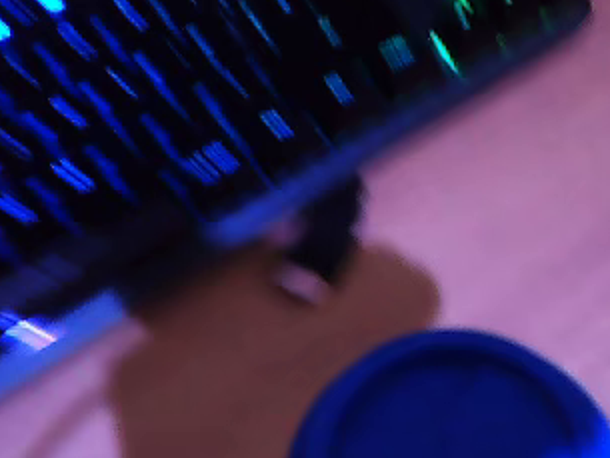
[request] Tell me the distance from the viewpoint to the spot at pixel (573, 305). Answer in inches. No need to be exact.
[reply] Approximately 12 inches.
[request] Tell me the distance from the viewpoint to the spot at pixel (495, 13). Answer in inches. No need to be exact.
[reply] Approximately 13 inches.
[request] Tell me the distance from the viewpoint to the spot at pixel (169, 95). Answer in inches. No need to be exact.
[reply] Approximately 12 inches.
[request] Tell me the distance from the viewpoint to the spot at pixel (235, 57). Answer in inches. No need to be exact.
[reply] Approximately 12 inches.
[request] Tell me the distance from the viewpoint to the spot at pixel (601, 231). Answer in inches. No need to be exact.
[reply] Approximately 12 inches.
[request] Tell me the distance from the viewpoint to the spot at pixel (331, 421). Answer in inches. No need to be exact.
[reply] Approximately 3 inches.
